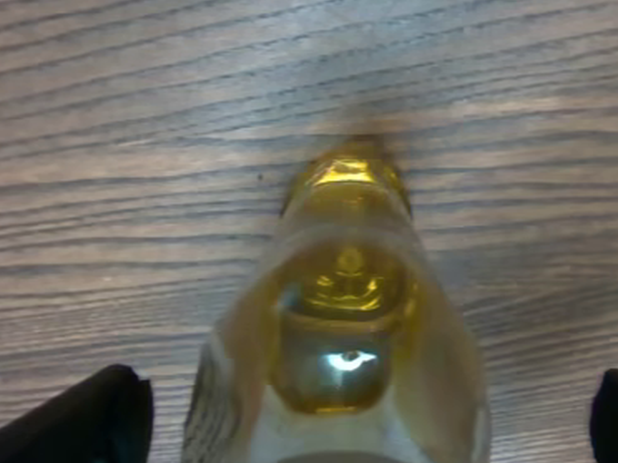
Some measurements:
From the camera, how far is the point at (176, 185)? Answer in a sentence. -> By my estimate, the point at (176, 185) is 19.6 centimeters from the camera.
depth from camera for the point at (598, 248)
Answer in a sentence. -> Looking through the camera, the point at (598, 248) is about 18.9 centimeters away.
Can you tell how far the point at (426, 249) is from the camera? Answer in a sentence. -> The point at (426, 249) lies at roughly 19.4 centimeters from the camera.
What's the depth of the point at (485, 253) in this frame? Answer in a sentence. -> The distance from the camera to the point at (485, 253) is 19.3 centimeters.
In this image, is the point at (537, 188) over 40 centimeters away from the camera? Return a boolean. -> false
